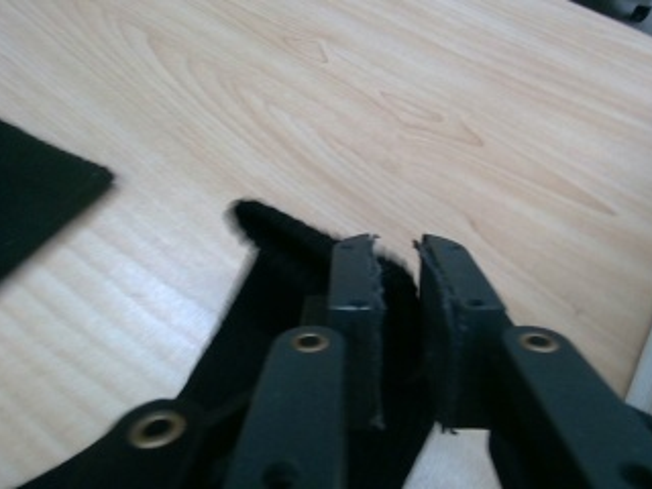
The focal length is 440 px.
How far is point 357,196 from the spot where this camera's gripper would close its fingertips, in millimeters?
91

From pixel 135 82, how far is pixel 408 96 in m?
0.141

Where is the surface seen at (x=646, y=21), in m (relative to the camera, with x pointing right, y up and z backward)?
(1.142, 0.795, -1.483)

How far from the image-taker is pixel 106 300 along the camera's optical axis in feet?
0.539

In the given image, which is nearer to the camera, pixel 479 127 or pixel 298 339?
pixel 298 339

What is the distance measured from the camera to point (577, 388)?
5.8cm

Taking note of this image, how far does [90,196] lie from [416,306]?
14.5cm

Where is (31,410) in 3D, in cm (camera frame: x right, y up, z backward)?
(-9.1, -5.1, -14.3)

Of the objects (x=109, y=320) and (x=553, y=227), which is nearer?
(x=109, y=320)

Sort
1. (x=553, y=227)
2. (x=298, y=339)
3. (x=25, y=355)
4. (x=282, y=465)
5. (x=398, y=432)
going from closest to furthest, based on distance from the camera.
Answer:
(x=282, y=465) → (x=298, y=339) → (x=398, y=432) → (x=25, y=355) → (x=553, y=227)

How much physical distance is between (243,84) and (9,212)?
120mm

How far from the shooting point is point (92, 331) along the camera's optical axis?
15.8 cm

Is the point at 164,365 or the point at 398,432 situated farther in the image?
the point at 164,365

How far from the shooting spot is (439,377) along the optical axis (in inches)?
3.33

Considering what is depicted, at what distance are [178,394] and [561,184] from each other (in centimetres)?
19.3

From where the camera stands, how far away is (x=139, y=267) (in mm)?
172

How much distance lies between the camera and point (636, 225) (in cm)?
20.0

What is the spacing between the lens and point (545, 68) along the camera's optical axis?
0.865 feet

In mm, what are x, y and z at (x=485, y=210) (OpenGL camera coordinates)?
(74, 15, -198)

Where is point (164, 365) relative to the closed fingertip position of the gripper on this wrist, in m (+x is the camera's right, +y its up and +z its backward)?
(-0.071, -0.034, -0.041)

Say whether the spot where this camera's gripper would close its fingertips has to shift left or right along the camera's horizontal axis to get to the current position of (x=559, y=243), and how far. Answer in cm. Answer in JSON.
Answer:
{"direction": "right", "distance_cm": 8.8}

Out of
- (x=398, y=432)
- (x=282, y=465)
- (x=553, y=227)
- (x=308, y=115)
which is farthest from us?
(x=308, y=115)

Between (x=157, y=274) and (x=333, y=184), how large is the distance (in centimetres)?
8.2

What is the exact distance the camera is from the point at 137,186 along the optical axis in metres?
0.193

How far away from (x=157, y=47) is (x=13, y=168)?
10.0 cm

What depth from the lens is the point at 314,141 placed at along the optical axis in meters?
0.215

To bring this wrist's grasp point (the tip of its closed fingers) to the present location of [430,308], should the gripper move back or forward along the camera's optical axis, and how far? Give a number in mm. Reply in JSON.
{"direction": "back", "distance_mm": 20}
